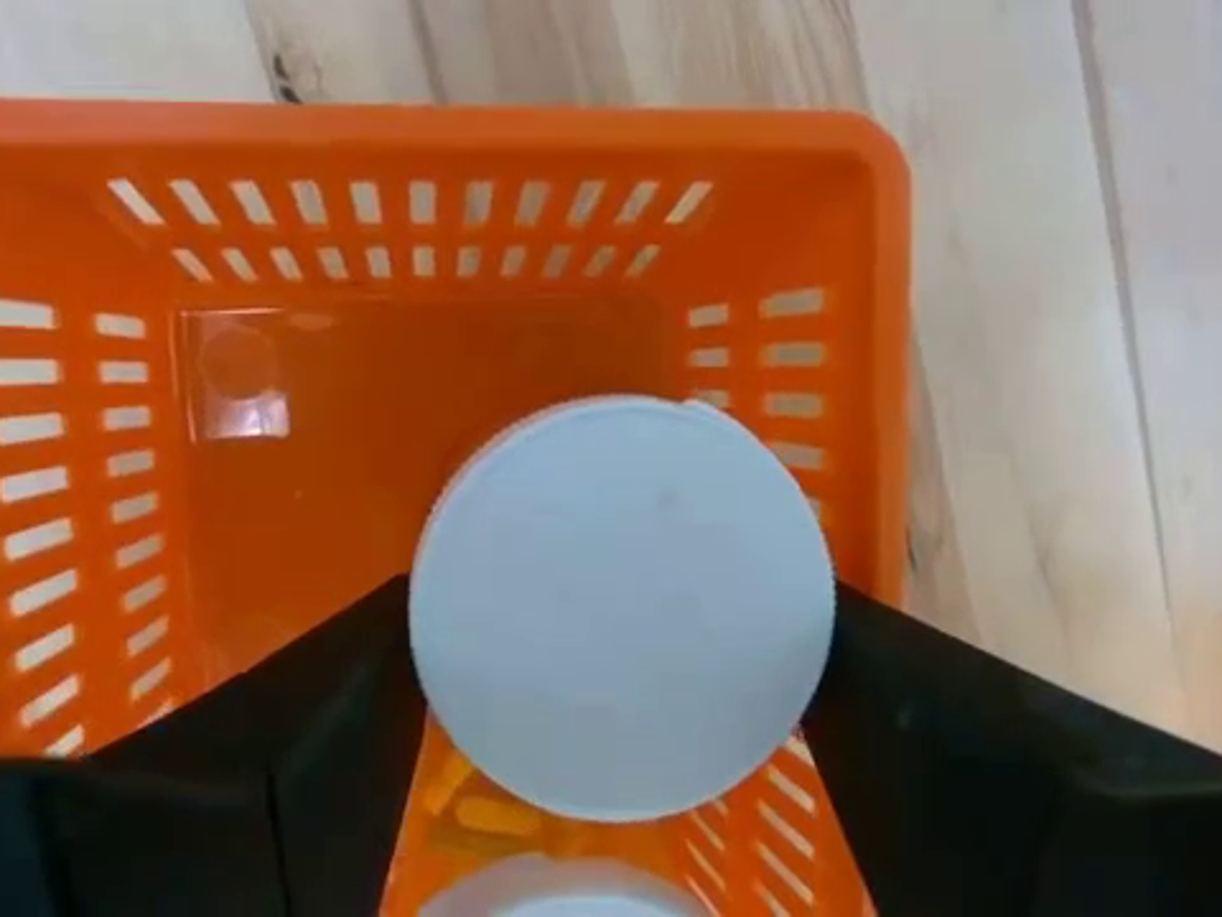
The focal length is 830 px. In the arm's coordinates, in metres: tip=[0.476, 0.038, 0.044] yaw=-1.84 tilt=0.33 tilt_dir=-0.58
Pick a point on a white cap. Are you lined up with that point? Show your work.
White cap: pixel (622, 576)
Spot straight below the gripper: (617, 610)
Error right in the image ~ -0.006 m
Error up in the image ~ 0.011 m
Image right, in the arm's axes = (cos(yaw), sin(yaw)) = (cos(-1.84), sin(-1.84)) = (-0.266, -0.964)
Image up, in the arm's axes = (-sin(yaw), cos(yaw)) = (0.964, -0.266)
Move = error right * image right + error up * image up = -0.006 * (-0.266, -0.964) + 0.011 * (0.964, -0.266) = (0.012, 0.003) m
Target = tip + move = (0.476, 0.038) + (0.012, 0.003) = (0.488, 0.041) m
Distance to move = sqrt(0.012**2 + 0.003**2) = 0.012 m
Lined up (within 0.02 m)? 0.012 < 0.02, so yes
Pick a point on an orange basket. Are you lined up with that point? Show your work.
Orange basket: pixel (225, 306)
Spot straight below the gripper: (617, 610)
Error right in the image ~ -0.060 m
Error up in the image ~ 0.046 m
Image right, in the arm's axes = (cos(yaw), sin(yaw)) = (cos(-1.84), sin(-1.84)) = (-0.266, -0.964)
Image up, in the arm's axes = (-sin(yaw), cos(yaw)) = (0.964, -0.266)
Move = error right * image right + error up * image up = -0.060 * (-0.266, -0.964) + 0.046 * (0.964, -0.266) = (0.060, 0.046) m
Target = tip + move = (0.476, 0.038) + (0.060, 0.046) = (0.536, 0.084) m
Distance to move = sqrt(0.060**2 + 0.046**2) = 0.076 m
Lined up (within 0.02 m)? 0.076 >= 0.02, so no
